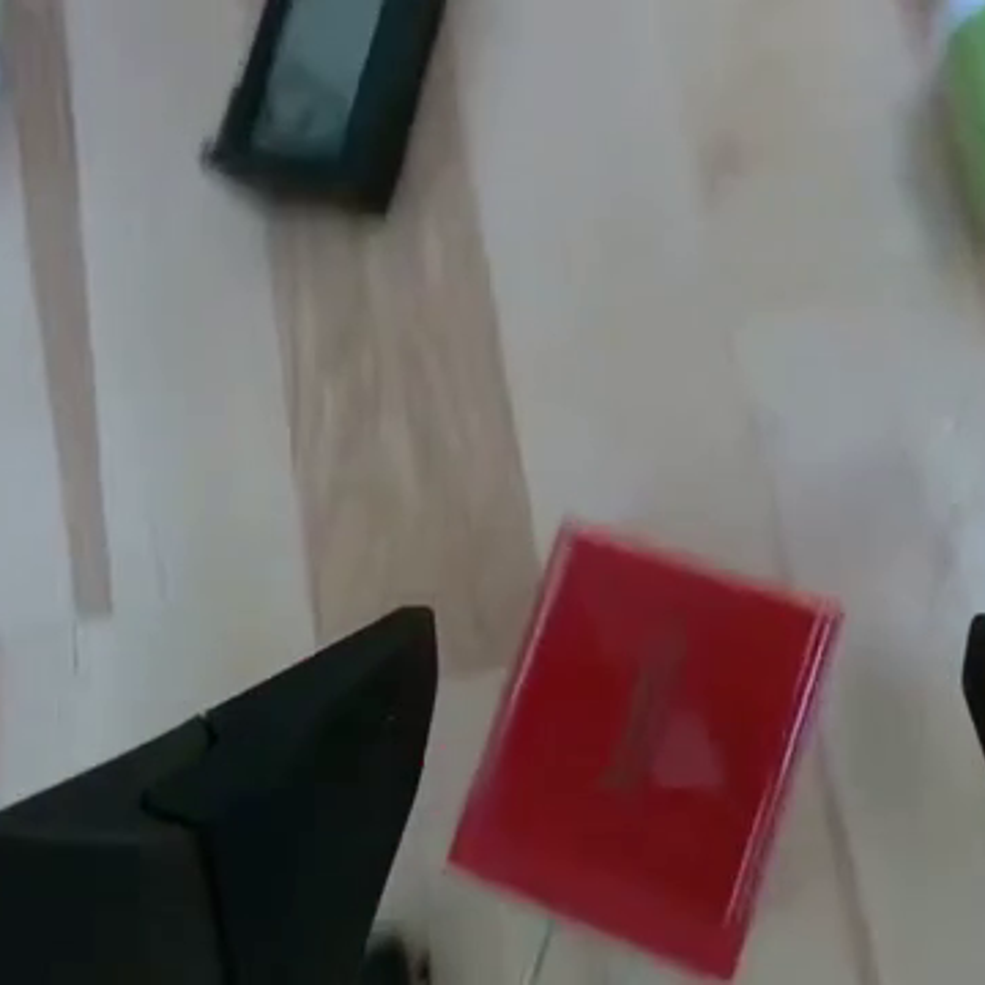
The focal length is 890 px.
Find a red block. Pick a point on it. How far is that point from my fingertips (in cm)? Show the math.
Where the fingertips would meet: at (710, 650), depth: about 10.9 cm
Red block: at (644, 740), depth: about 12.6 cm
Forward = object depth - fingertip depth = 12.6 - 10.9 = 1.7 cm
Right of the fingertips: about -0.8 cm
Down from the fingertips: about 1.6 cm
Total distance = sqrt(forward^2 + right^2 + down^2) = sqrt(1.7^2 + (-0.8)^2 + 1.6^2) = 2.5 cm
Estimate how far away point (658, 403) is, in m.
0.165
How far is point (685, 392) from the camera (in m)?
0.164
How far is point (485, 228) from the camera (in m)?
0.178
